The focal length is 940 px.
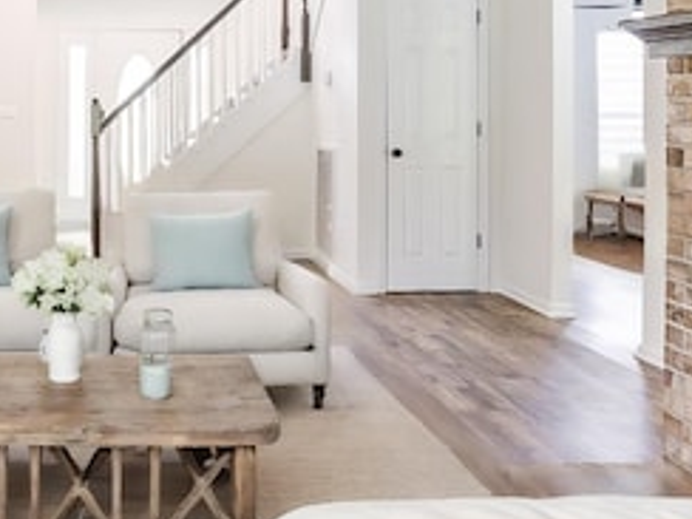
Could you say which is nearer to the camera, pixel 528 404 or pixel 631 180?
pixel 528 404

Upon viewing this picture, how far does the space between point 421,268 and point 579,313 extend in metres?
1.08

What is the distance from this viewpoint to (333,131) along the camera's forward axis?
23.7 feet

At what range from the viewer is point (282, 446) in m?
3.68

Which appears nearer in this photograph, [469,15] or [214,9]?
[469,15]

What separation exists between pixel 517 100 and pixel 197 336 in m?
3.34

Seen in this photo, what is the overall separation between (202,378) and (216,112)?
4.97m

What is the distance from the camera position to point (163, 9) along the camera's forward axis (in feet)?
31.3

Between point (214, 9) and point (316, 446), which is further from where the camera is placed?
point (214, 9)

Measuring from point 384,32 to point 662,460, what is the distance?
365 cm

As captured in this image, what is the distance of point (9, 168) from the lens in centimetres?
913

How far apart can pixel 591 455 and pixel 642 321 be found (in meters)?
1.92

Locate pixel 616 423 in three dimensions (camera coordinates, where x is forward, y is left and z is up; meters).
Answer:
(4.12, -1.07, -0.64)

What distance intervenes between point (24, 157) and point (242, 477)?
281 inches

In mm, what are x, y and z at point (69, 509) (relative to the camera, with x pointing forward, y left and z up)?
(2870, 843, -747)

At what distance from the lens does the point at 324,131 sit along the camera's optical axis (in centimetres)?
755

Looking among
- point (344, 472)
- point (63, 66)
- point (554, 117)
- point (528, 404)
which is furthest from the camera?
point (63, 66)

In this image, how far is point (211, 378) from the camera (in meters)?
3.15

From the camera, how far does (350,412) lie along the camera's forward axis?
4113 mm

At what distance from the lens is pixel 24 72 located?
896 centimetres

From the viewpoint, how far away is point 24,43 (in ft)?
29.4

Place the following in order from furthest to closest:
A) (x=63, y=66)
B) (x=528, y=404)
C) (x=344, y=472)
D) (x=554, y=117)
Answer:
(x=63, y=66) > (x=554, y=117) > (x=528, y=404) > (x=344, y=472)

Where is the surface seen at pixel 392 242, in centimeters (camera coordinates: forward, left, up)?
(663, -30, 14)
